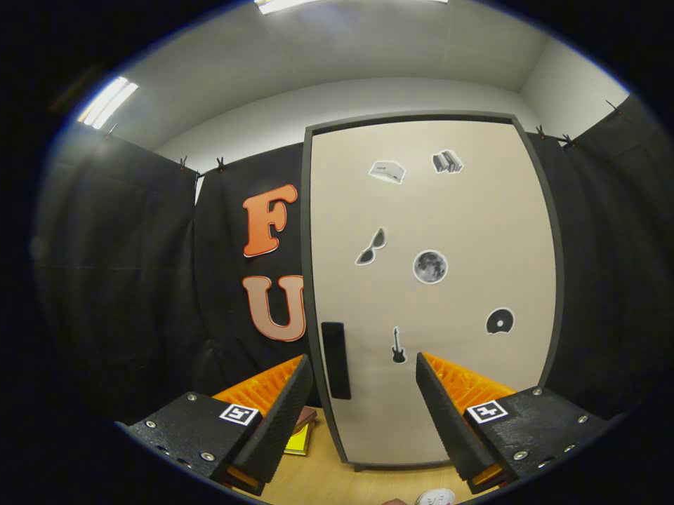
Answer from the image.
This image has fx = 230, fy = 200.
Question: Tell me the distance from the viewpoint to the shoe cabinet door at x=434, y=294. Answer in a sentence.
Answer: The depth of the shoe cabinet door at x=434, y=294 is 26.8 cm.

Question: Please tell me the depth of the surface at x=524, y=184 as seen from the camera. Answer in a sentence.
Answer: The surface at x=524, y=184 sits 22.8 cm from the camera.

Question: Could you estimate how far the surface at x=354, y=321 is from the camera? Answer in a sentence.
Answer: The estimated depth of the surface at x=354, y=321 from the camera is 30.0 cm.

